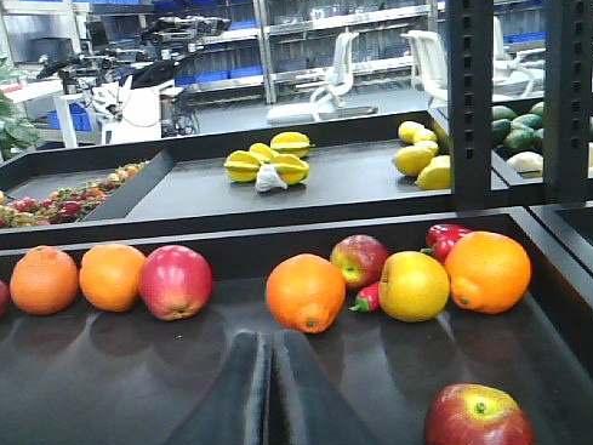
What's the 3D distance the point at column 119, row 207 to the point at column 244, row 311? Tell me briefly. Approximately 22.5in.
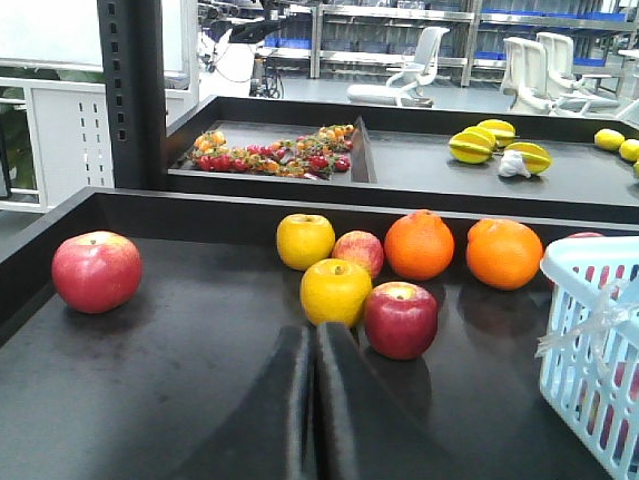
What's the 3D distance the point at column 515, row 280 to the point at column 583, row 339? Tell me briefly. Approximately 10.3in.
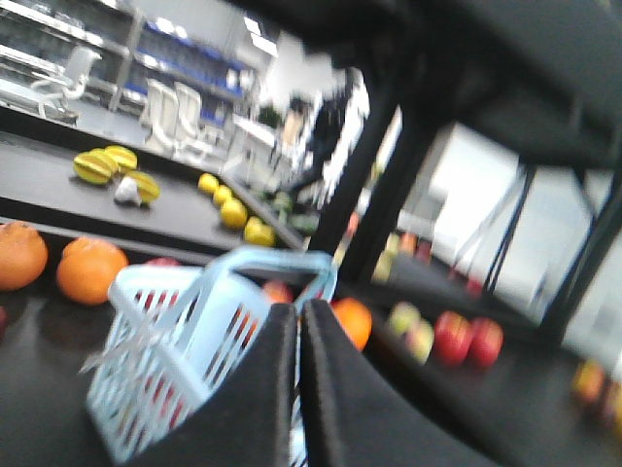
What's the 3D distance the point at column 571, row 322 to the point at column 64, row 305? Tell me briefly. Approximately 69.4in.
